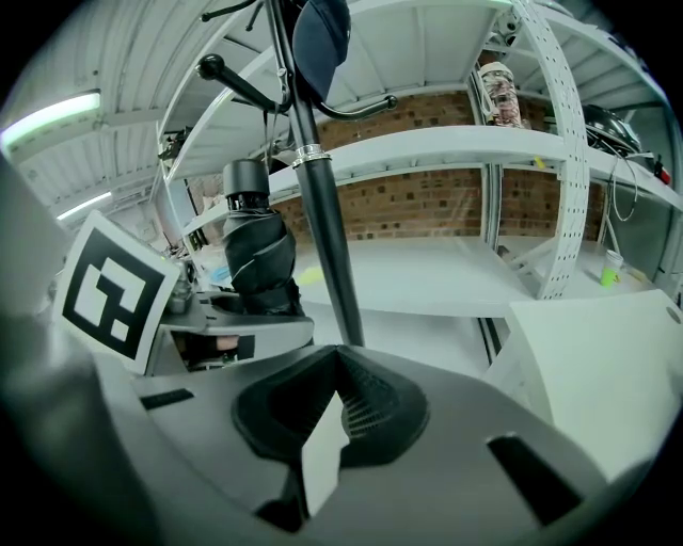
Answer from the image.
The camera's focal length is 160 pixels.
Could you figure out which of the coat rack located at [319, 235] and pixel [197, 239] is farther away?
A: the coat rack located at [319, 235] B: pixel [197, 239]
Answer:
B
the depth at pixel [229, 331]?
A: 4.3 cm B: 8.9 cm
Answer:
B
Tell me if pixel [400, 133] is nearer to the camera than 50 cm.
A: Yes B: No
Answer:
A
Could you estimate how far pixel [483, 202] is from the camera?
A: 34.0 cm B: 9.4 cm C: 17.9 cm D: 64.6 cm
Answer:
D
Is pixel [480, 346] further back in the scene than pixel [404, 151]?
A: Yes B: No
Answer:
A
